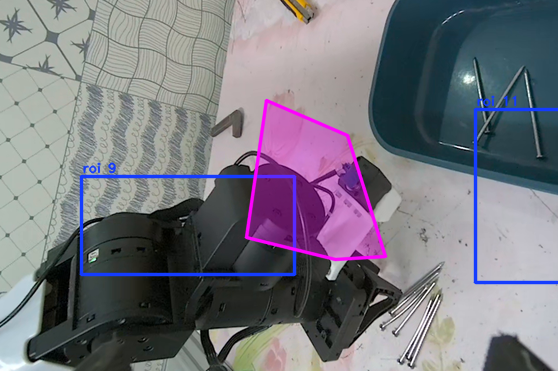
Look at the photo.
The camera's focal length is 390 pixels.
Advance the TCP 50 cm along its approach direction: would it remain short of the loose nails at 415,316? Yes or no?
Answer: No
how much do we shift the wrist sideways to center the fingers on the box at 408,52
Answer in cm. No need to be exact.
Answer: I'd say 11 cm to the right.
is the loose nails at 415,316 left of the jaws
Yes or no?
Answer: No
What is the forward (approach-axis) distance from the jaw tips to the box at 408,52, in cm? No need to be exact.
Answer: Something like 34 cm.
